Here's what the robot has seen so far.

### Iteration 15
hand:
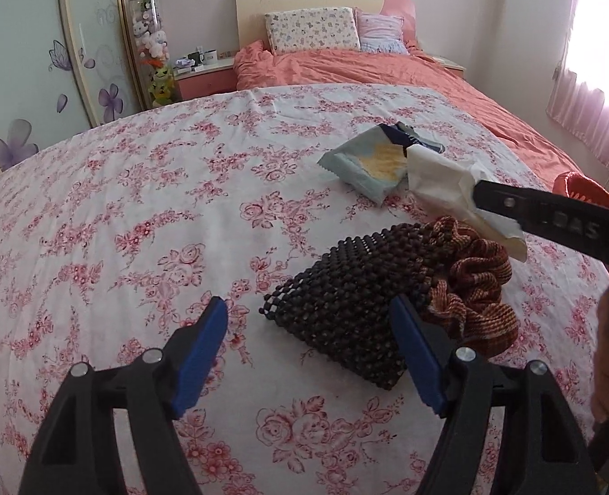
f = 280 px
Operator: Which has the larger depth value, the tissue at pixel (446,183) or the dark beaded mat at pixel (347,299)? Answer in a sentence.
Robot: The tissue lies farther out.

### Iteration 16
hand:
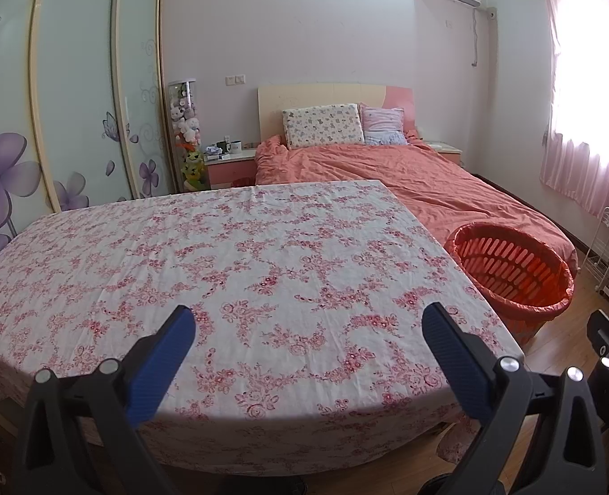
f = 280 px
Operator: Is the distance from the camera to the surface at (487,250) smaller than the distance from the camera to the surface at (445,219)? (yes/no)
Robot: Yes.
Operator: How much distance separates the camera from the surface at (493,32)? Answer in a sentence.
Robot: It's roughly 186.7 centimeters from the lens.
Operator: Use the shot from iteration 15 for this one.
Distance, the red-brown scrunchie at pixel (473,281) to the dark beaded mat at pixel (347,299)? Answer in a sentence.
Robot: They're about 7.2 centimeters apart.
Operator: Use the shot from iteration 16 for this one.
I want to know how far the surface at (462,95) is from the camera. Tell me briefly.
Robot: Around 240.4 centimeters.
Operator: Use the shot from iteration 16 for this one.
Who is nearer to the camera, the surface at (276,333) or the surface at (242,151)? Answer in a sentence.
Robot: Pretty sure it's the surface at (276,333).
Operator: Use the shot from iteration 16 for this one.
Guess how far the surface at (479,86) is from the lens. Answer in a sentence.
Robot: I'd estimate 234.2 centimeters.
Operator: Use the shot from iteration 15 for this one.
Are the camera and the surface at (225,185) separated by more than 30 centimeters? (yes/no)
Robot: No.
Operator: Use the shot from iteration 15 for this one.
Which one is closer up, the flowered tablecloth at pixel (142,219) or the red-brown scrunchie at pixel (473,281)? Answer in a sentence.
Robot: It's the red-brown scrunchie.
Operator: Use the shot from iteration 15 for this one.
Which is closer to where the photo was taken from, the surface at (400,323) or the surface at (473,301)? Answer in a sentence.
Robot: It's the surface at (400,323).
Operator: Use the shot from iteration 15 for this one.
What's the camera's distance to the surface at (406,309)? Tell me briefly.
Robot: Roughly 10.2 centimeters.
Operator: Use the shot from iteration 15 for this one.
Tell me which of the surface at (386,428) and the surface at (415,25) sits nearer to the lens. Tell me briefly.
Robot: Closer: the surface at (386,428)
